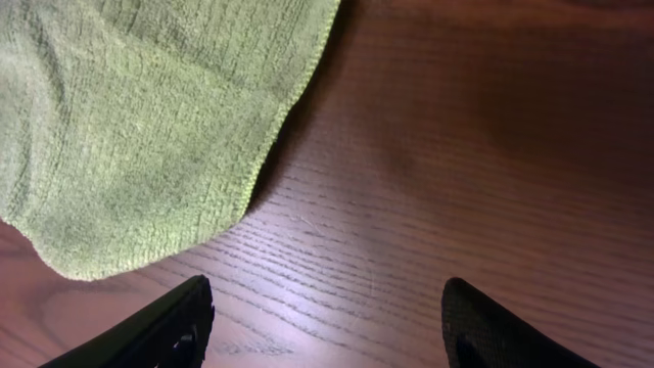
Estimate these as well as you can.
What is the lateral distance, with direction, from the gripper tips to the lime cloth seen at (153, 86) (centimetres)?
Left: 9.4 centimetres.
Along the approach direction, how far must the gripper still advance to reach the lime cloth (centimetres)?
11.4 centimetres.
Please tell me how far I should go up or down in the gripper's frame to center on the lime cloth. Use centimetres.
Up: 4.4 centimetres.
